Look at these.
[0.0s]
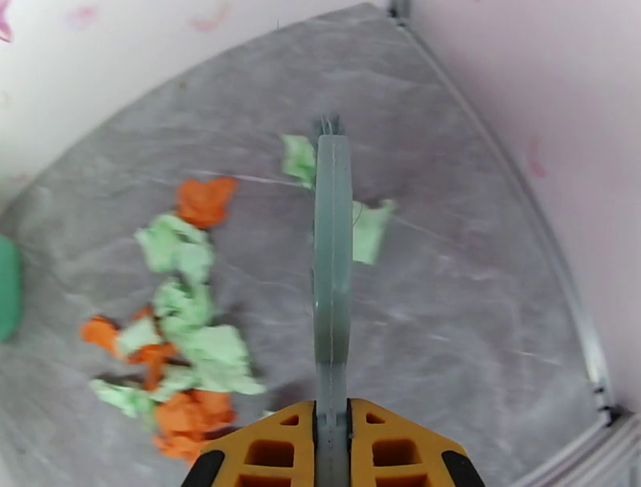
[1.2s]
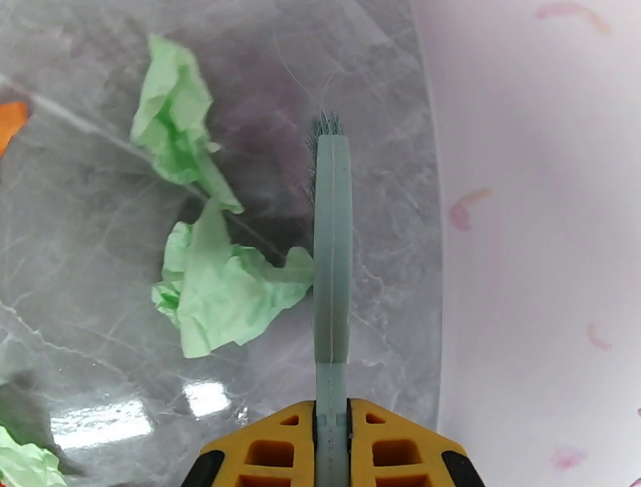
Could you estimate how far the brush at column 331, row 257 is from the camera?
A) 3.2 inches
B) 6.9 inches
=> A)
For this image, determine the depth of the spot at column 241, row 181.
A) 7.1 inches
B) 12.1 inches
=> A)
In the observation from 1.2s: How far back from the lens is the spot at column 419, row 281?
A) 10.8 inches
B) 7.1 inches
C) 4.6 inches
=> A)
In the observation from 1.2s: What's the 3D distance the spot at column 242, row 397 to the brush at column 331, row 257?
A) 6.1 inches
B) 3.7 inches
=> A)
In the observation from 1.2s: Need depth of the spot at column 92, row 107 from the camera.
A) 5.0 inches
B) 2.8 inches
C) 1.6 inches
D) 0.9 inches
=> A)
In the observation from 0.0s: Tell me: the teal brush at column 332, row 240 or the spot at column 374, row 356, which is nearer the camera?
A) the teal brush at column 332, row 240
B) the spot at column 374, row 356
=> A)
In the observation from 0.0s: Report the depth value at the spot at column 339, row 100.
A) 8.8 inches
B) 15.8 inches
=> B)
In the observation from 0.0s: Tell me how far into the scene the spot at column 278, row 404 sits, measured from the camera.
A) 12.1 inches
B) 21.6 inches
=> A)
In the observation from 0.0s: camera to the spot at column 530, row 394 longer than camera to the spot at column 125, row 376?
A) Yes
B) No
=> B)
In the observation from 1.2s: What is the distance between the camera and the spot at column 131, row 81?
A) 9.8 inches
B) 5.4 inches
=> B)
